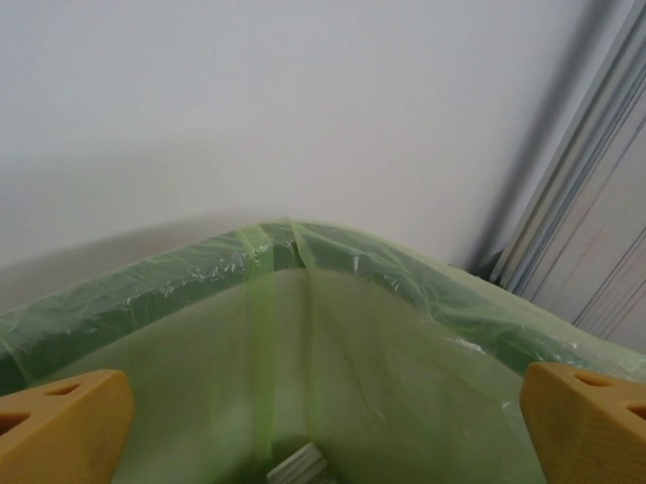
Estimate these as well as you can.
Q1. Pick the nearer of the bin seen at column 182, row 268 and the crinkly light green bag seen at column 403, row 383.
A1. the bin

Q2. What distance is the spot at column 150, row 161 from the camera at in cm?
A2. 27.6 cm

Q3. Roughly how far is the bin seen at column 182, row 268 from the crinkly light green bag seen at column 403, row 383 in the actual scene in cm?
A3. 12.7 cm

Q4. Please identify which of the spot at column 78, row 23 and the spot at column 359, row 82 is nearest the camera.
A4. the spot at column 78, row 23

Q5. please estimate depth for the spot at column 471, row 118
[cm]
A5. 50.1 cm

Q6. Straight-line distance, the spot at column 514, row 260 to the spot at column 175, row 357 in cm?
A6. 67.0 cm

